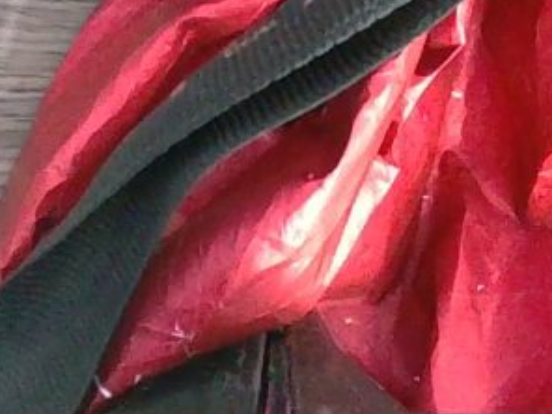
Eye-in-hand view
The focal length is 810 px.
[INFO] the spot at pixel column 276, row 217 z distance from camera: 91 millimeters
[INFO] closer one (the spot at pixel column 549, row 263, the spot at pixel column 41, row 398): the spot at pixel column 41, row 398
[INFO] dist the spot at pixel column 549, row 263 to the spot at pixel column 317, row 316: 41 millimeters
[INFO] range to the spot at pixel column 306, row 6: 85 millimeters
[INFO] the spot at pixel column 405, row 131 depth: 122 millimeters
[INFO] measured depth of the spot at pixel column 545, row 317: 131 millimeters
